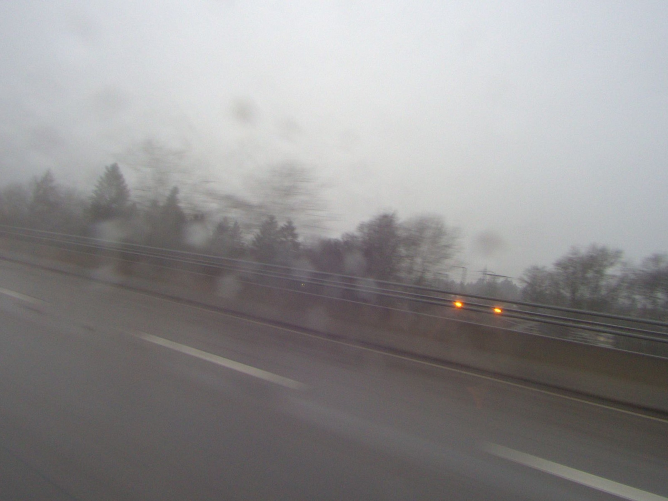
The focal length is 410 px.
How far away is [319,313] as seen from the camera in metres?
9.50

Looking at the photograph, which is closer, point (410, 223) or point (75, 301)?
point (75, 301)

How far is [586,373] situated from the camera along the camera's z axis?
7028mm

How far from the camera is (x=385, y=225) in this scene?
198 ft

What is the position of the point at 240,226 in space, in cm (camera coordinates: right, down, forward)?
(-525, -131, 2296)

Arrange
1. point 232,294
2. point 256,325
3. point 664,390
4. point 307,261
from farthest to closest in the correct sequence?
point 307,261, point 232,294, point 256,325, point 664,390

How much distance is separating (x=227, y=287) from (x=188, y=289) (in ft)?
4.67

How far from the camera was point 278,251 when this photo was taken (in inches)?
716

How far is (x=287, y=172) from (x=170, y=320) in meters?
12.3

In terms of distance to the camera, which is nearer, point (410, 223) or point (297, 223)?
point (297, 223)

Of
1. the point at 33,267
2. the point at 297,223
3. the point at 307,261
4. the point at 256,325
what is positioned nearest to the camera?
the point at 256,325

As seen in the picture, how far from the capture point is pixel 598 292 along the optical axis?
265ft

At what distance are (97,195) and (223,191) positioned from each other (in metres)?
6.98

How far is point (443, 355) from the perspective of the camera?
796cm

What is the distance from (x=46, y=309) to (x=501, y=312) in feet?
28.2

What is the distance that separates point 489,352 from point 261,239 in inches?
527

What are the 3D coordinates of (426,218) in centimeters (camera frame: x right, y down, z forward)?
(1076, -359, 4876)

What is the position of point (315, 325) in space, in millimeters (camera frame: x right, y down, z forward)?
(-424, 1643, 9357)

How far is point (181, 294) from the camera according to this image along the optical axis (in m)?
11.5

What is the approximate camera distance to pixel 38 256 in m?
15.3

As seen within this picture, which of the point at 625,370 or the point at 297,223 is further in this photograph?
the point at 297,223

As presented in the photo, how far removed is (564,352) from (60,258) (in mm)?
16151

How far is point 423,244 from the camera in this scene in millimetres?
48859
